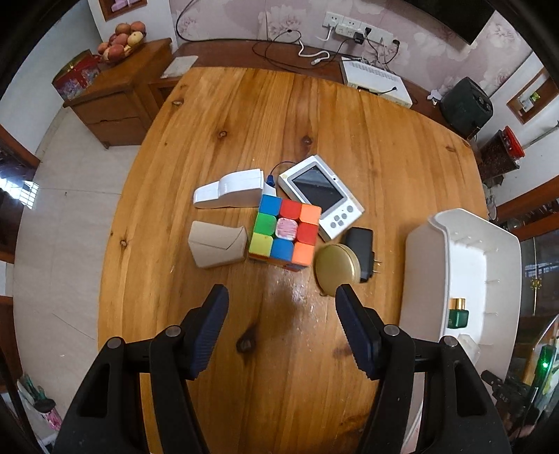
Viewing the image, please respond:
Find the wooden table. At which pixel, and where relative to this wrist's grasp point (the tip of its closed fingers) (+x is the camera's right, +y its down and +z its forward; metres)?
[245, 115], offset (-0.050, -0.204, 0.141)

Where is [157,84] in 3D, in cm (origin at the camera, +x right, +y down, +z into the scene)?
(-52.3, -63.4, 63.6)

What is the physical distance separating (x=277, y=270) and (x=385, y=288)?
134 mm

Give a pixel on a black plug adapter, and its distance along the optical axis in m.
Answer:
(362, 249), 0.216 m

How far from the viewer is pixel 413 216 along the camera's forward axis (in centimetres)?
26.2

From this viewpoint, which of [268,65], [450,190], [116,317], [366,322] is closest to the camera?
[366,322]

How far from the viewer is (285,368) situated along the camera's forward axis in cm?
20.1

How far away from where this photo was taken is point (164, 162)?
24.2 cm

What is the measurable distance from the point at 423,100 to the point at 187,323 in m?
1.301

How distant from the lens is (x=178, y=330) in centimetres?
7.3

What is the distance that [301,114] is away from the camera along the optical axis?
28.2cm

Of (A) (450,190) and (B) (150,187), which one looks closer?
(B) (150,187)

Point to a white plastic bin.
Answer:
[425,265]

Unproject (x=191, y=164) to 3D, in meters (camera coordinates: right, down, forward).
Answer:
(-0.112, -0.087, 0.245)

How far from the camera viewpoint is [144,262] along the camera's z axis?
21.1 centimetres

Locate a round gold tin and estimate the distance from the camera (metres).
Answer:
(337, 267), 0.192 metres

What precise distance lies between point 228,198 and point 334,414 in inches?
11.24

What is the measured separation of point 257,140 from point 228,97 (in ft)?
0.346

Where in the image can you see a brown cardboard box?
[217,243]

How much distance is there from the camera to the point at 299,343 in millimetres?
209

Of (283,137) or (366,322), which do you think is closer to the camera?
(366,322)

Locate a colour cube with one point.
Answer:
(285, 232)

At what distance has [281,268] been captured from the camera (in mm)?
227
